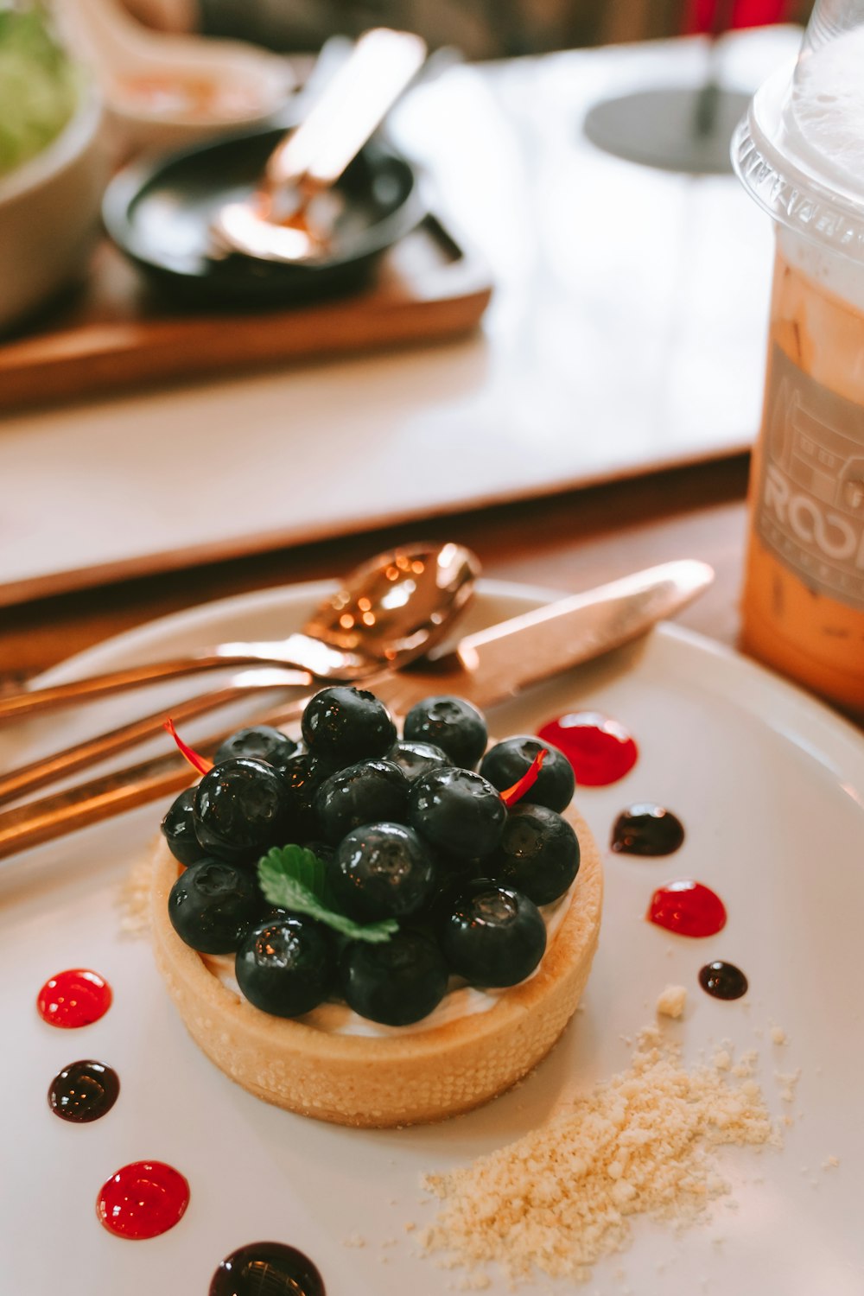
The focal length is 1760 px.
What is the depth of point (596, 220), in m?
0.639
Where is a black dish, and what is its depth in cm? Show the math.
Pixel: (232, 173)
Edge pixels: (105, 225), (422, 219)
Size in pixels = √((422 − 105)² + (225 − 219)²) = 317 px
Real size ≈ 10.2 cm
Depth = focal length × real size / size in pixels = 1760 × 10.2 / 317 = 56.6 cm
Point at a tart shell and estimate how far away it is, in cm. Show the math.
Pixel: (385, 1060)
Edge pixels: (194, 1037), (575, 1006)
Size in pixels = √((575 − 194)² + (1037 − 1006)²) = 382 px
Real size ≈ 7.8 cm
Depth = focal length × real size / size in pixels = 1760 × 7.8 / 382 = 35.9 cm
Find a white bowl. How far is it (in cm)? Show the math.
Pixel: (187, 80)
Edge pixels: (106, 111), (293, 73)
Size in pixels = √((293 − 106)² + (111 − 73)²) = 191 px
Real size ≈ 7.6 cm
Depth = focal length × real size / size in pixels = 1760 × 7.6 / 191 = 70.0 cm
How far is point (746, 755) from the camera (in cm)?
42.6
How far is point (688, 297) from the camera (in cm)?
59.4
